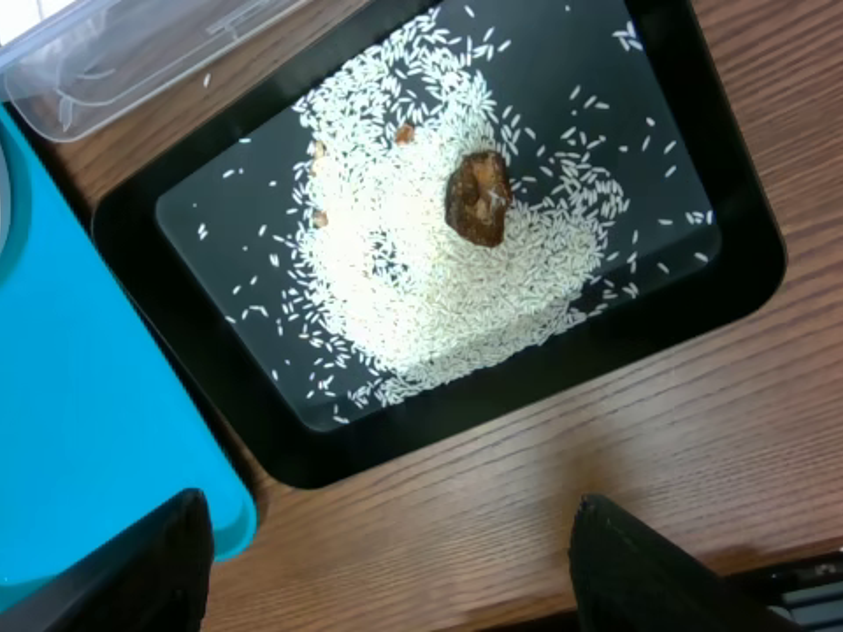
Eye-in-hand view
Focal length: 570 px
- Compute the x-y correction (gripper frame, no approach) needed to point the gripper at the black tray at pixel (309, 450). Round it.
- Left by 5 cm, down by 14 cm
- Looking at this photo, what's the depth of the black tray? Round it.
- 34 cm
